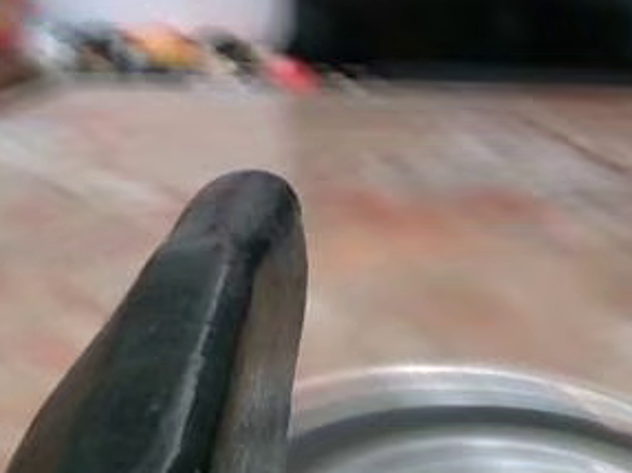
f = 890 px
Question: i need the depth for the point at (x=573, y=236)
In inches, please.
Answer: 20.3

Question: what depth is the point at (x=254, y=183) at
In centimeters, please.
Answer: 9.5

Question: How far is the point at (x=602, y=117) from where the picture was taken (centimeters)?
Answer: 81.5

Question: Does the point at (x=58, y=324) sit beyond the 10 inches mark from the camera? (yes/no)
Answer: yes

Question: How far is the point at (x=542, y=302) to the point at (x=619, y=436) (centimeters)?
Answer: 19.5

